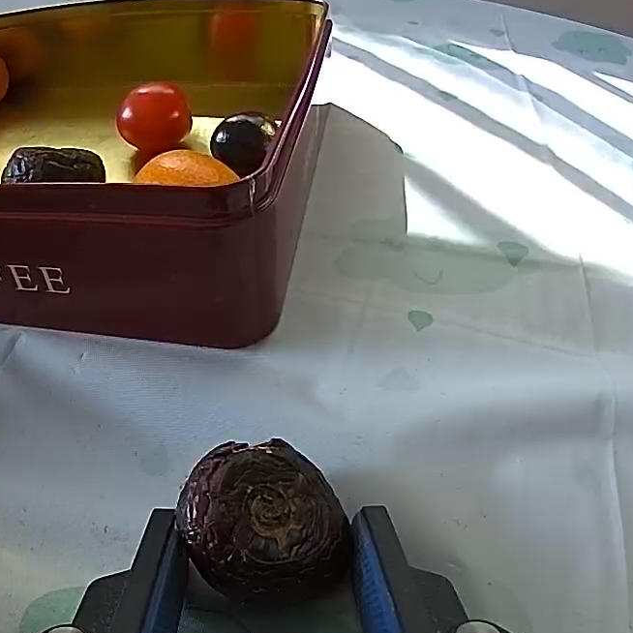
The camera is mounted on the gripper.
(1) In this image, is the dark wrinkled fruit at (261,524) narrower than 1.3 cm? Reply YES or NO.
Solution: NO
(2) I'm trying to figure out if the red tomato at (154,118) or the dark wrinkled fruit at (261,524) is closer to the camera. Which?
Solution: the dark wrinkled fruit
